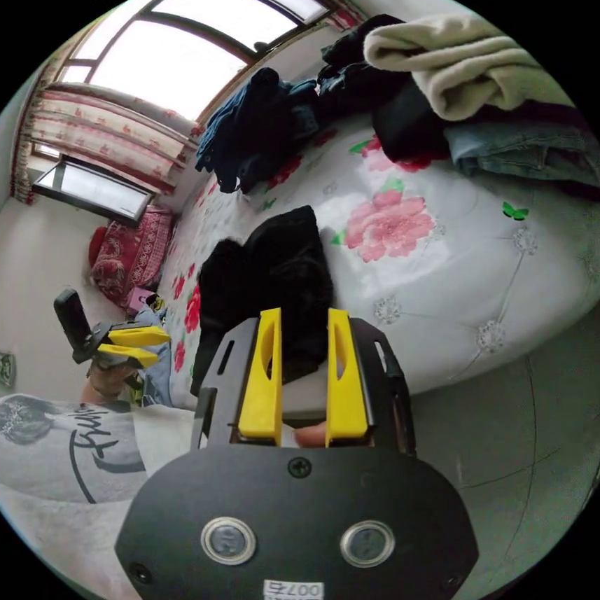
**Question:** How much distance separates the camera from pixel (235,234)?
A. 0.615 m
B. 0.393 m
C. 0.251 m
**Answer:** A. 0.615 m

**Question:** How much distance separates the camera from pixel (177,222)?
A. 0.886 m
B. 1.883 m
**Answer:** B. 1.883 m

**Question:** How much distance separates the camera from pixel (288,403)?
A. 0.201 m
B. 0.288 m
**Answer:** B. 0.288 m

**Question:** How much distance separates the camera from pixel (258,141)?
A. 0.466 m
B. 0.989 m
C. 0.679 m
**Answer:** A. 0.466 m

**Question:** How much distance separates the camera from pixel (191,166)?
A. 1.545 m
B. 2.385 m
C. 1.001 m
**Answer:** A. 1.545 m

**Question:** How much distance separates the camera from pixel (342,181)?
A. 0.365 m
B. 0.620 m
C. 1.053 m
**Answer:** A. 0.365 m

